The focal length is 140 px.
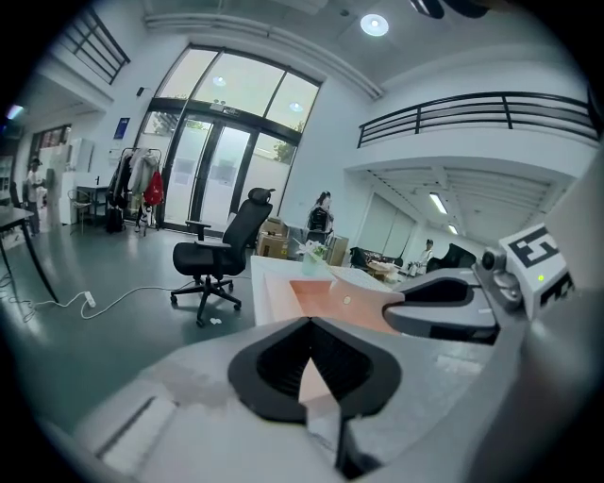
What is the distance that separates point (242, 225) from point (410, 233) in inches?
231.43

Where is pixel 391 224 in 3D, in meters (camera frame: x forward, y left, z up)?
(4.255, -2.806, 0.675)

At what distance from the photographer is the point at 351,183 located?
3196 mm

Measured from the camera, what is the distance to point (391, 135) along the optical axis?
2.094 meters

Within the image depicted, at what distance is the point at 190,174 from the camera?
2.119m

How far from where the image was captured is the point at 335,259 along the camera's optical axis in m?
3.510

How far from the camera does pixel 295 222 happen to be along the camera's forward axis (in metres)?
3.015

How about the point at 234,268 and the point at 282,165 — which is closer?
the point at 234,268

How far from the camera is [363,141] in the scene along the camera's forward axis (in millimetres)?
2713

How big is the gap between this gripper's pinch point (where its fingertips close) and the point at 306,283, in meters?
0.308

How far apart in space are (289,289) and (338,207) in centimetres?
320.3

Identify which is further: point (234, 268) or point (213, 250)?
point (234, 268)

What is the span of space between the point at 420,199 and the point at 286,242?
4054 millimetres

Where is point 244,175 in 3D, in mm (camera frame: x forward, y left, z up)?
(2559, 1222, 1397)

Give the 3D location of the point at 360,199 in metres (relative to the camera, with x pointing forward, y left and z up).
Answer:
(3.434, -1.417, 1.185)

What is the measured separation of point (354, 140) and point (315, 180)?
147.3 cm

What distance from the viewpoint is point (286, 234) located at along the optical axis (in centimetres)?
257.0

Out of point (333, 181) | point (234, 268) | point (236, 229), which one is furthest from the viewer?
point (333, 181)

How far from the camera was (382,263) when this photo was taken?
166.34 inches

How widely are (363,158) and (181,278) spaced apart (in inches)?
138.95

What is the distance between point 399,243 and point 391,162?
3646 millimetres

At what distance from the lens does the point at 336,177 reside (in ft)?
9.883

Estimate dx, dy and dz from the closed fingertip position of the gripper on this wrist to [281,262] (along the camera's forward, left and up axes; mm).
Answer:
(522, 117, -25)

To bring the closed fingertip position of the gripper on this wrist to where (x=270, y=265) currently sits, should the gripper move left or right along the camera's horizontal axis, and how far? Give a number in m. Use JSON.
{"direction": "left", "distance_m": 0.152}

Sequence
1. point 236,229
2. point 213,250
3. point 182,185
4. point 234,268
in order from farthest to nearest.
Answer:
point 182,185 > point 236,229 > point 234,268 > point 213,250

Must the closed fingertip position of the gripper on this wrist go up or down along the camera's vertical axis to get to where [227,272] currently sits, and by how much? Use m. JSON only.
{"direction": "down", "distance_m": 0.153}

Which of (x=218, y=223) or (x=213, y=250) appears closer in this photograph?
(x=213, y=250)
